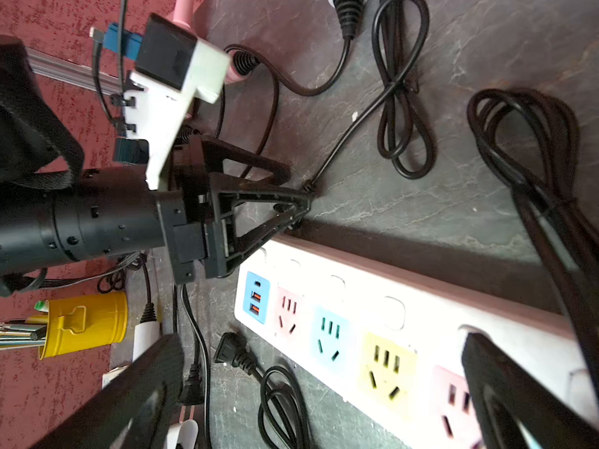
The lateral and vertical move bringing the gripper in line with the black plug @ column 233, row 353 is 91 mm to the left and 174 mm down.
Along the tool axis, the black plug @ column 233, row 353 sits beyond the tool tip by 123 mm.
